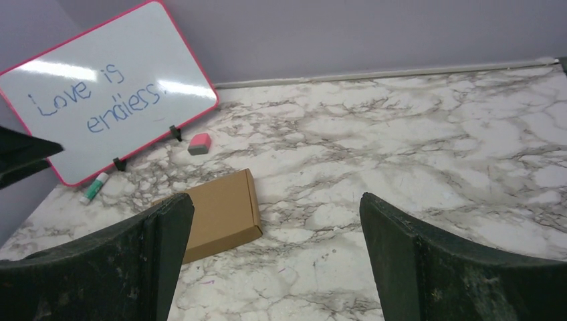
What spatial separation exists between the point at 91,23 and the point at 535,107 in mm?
1056

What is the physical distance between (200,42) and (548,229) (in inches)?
31.55

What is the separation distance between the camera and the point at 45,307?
60 mm

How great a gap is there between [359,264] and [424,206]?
0.136m

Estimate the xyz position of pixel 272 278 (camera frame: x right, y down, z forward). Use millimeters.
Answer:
(-19, 173, 431)

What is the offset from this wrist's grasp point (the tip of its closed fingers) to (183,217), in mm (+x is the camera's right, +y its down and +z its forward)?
(-43, 7, -12)

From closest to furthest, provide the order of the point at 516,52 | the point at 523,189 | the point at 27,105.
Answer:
the point at 523,189, the point at 516,52, the point at 27,105

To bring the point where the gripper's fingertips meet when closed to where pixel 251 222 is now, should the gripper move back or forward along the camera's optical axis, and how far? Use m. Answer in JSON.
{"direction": "forward", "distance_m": 0.317}

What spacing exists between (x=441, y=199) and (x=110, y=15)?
885mm

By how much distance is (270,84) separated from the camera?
30.69 inches

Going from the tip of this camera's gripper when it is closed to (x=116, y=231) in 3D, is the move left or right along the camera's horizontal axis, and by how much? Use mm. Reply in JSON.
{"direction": "left", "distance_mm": 49}

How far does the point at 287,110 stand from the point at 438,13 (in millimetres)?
364

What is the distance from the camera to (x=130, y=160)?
72.0cm

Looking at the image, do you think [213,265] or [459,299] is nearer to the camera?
[459,299]

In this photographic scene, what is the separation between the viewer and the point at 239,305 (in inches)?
16.48

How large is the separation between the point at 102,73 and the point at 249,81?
357 mm

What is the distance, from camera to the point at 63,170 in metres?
0.671

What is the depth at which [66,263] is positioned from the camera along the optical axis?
6.5 centimetres

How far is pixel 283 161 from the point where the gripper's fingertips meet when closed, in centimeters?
43.3

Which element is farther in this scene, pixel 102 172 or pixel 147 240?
pixel 102 172

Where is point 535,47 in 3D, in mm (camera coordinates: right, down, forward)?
(501, -231, 576)

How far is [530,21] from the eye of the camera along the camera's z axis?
1.787 ft

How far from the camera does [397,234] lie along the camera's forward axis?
9.8cm

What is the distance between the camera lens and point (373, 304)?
37.3cm

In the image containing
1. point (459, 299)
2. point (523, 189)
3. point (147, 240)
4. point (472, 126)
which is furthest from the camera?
point (472, 126)

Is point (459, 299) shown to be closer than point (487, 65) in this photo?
Yes

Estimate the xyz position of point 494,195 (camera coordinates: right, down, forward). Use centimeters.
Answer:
(30.9, 4.9, 42.4)
